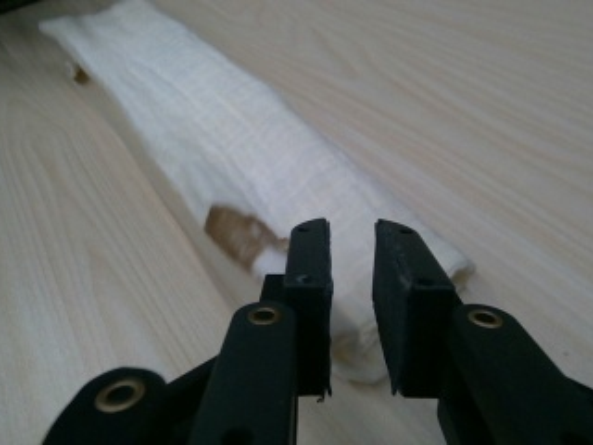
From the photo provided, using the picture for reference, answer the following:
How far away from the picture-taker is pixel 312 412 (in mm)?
132

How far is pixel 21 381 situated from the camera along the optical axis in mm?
151

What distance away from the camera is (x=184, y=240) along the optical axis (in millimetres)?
180

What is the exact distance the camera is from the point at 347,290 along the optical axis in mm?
132

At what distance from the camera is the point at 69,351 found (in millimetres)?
156

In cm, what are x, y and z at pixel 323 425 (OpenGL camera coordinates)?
(0.9, -6.5, -12.9)

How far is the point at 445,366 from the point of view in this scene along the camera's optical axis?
7.0 cm

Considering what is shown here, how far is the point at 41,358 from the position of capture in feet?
0.511

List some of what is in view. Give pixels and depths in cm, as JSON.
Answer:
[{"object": "cloth", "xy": [234, 158], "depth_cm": 18.9}]

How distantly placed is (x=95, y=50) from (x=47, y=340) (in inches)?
7.67

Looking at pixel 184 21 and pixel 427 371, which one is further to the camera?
pixel 184 21

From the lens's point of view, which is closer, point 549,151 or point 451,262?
point 451,262

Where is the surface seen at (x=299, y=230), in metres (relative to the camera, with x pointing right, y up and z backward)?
(0.001, -0.002, -0.094)

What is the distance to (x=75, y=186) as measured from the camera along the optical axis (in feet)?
0.690

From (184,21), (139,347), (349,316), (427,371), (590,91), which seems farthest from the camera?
(184,21)

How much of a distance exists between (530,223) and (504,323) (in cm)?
11.8

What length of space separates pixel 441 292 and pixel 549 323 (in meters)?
0.097

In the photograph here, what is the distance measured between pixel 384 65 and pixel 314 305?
0.205 m
